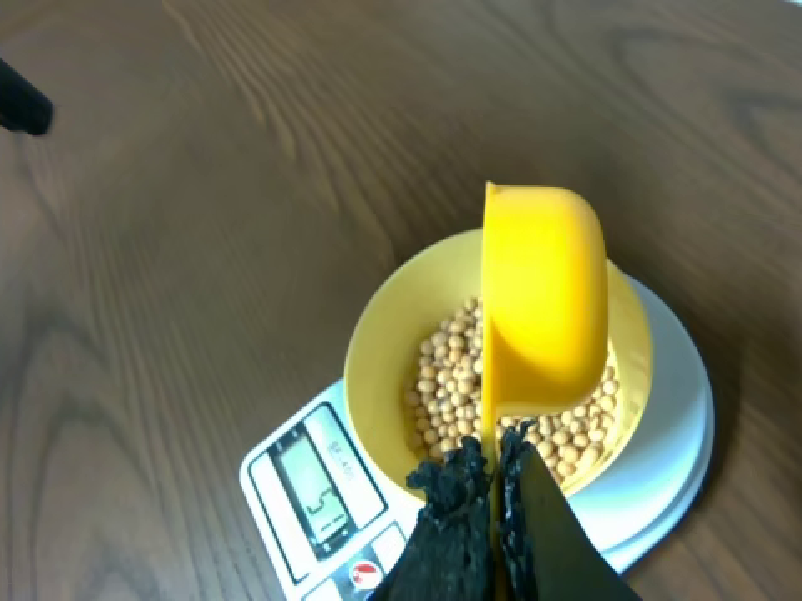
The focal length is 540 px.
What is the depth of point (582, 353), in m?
0.121
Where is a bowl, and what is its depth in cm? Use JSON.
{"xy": [433, 282], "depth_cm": 24.8}
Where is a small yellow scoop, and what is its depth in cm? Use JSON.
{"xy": [543, 247], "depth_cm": 12.2}
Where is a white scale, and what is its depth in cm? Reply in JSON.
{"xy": [333, 511], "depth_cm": 25.7}
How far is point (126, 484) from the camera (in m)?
0.308
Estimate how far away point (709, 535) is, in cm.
23.3
